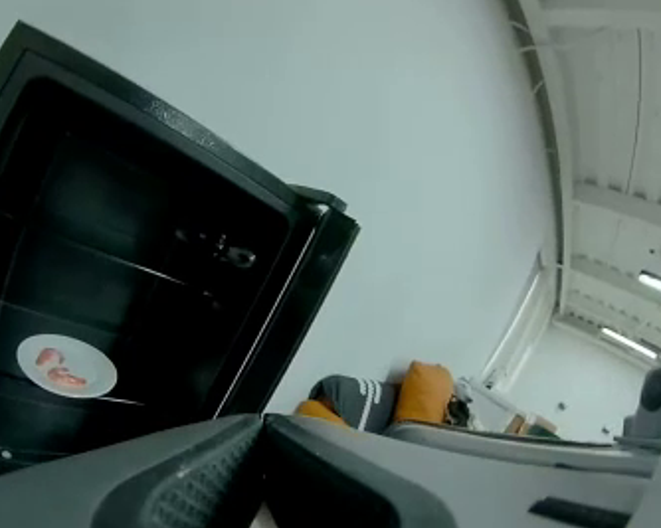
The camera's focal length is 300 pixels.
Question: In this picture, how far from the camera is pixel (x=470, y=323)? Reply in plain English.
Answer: Close to 2.025 metres.

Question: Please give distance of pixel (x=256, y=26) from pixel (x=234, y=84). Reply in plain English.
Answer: 0.157 metres or so.

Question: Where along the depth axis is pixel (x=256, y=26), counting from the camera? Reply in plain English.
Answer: The camera is 0.586 metres from pixel (x=256, y=26).

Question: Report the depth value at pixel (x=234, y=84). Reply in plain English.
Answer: It's about 0.601 metres away.

